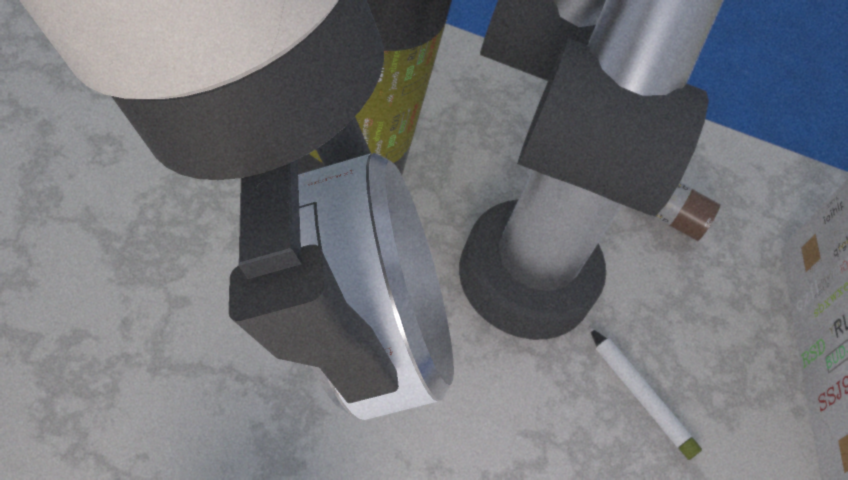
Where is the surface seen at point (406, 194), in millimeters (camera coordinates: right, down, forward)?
(-6, -16, 315)

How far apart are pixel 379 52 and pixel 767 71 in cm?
180.6

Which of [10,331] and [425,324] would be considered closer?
[425,324]

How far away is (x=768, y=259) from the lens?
69.6 cm

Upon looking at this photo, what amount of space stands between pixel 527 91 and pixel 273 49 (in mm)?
580

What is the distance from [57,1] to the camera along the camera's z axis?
17.3cm

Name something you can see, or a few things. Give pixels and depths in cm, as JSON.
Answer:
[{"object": "can", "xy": [381, 275], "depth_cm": 25.8}]

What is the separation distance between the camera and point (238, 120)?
0.652ft

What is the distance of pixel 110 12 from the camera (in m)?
0.172

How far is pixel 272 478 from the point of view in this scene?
20.73 inches

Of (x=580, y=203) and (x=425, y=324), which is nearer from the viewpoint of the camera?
(x=425, y=324)

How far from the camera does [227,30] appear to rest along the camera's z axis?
0.178 metres

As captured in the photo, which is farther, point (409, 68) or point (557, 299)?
point (557, 299)

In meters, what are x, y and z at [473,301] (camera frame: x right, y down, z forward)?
(0.034, 0.042, 0.610)

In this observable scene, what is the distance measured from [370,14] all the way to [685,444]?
0.445 metres

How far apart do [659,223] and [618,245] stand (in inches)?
1.76

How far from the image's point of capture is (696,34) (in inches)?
18.40

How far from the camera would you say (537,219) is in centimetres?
54.7
